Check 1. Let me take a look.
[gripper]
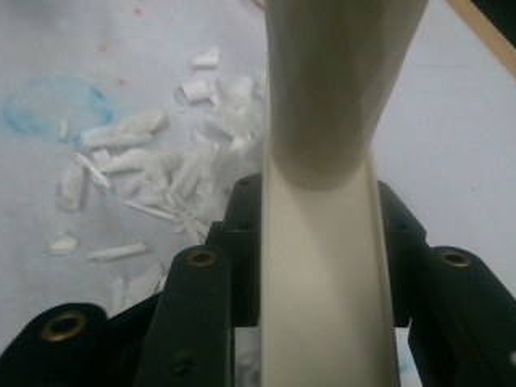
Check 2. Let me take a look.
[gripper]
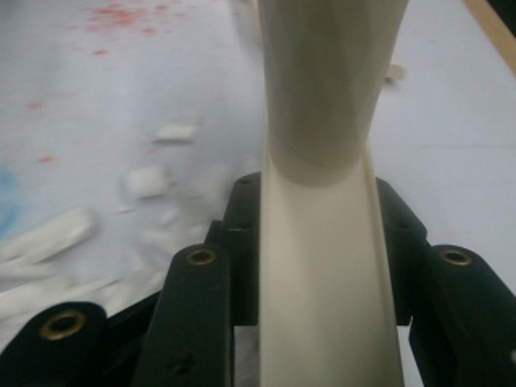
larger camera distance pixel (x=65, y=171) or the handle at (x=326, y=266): pixel (x=65, y=171)
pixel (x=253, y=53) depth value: 216 millimeters
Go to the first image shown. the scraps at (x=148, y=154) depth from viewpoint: 184 millimeters
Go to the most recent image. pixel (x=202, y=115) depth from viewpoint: 182 millimeters
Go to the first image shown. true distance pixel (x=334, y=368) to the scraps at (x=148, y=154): 148 millimeters
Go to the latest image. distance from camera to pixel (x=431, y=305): 65 millimeters
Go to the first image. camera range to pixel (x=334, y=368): 65 millimeters
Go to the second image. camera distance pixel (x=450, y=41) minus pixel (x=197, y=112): 118 millimeters
